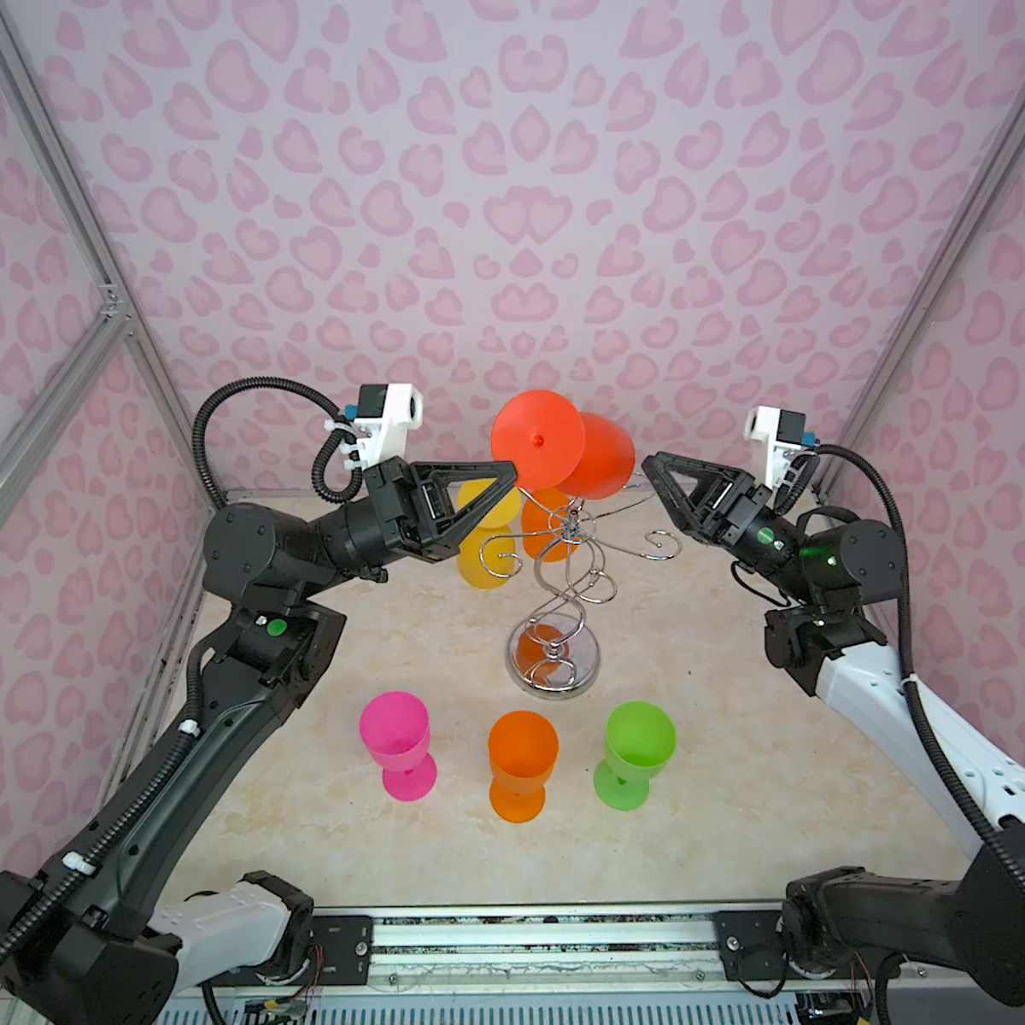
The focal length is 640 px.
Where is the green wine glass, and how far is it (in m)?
(641, 741), 0.807 m
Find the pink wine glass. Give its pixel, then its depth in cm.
(395, 727), 79.2 cm
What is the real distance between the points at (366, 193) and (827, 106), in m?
0.59
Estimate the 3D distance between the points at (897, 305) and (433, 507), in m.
0.90
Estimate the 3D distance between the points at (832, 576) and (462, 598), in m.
0.63
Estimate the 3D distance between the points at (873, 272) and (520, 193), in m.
0.54
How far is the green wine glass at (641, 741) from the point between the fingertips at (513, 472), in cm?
47.1
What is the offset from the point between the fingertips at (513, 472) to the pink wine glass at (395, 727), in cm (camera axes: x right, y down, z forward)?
-13.5, 28.2, 30.0
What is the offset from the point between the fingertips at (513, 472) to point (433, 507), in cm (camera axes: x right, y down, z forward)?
-6.2, 2.7, -0.2
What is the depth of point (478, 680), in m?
0.97
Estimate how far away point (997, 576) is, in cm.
87.0
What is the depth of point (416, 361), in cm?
105.5
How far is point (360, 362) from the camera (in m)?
1.05
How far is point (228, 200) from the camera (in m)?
0.86
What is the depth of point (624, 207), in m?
0.88
